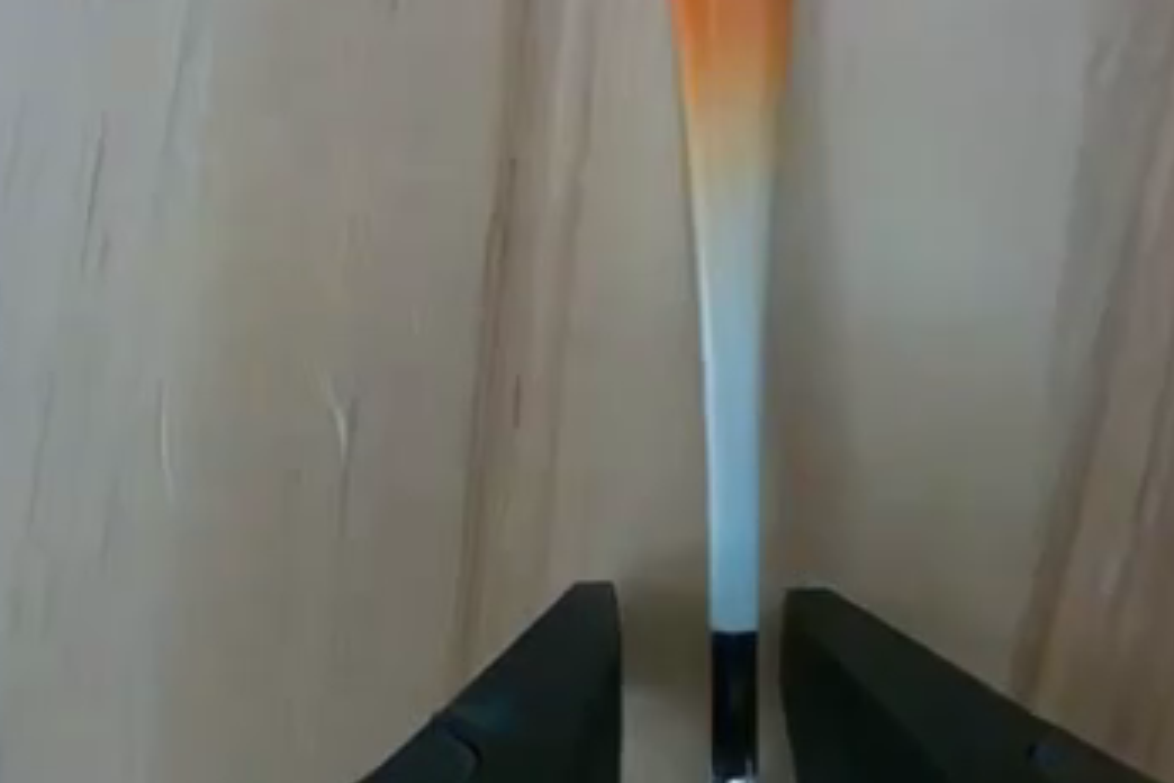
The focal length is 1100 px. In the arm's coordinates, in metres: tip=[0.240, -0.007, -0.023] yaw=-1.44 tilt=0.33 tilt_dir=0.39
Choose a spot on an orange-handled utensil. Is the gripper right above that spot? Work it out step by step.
Orange-handled utensil: at (727, 329)
Going straight down, the gripper lands at: (707, 629)
Offset right in the picture: about 0.002 m
Offset up in the picture: about 0.030 m
Picture right, in the arm's axes = (cos(yaw), sin(yaw)) = (cos(-1.44), sin(-1.44)) = (0.130, -0.991)
Picture up, in the arm's axes = (-sin(yaw), cos(yaw)) = (0.991, 0.130)
Move = offset right * picture right + offset up * picture up = 0.002 * (0.130, -0.991) + 0.030 * (0.991, 0.130) = (0.030, 0.002) m
New position = tip + move = (0.240, -0.007) + (0.030, 0.002) = (0.270, -0.005) m
Distance to move = sqrt(0.030^2 + 0.002^2) = 0.030 m
Lined up (within 0.02 m)? 0.030 >= 0.02, so no
